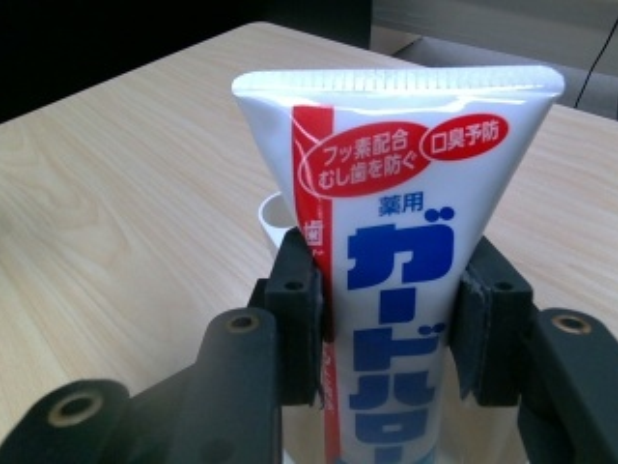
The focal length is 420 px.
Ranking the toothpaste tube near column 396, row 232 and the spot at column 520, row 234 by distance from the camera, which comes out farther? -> The spot at column 520, row 234
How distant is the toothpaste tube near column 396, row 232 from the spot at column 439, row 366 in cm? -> 3.4 cm
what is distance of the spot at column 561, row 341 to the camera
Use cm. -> 6.2 cm
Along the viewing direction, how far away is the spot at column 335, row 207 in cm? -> 7.5 cm
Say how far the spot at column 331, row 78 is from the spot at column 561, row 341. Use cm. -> 5.7 cm
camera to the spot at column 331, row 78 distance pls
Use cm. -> 7.2 cm
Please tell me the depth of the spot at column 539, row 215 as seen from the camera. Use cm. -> 26.6 cm
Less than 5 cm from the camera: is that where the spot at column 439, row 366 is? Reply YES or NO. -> NO
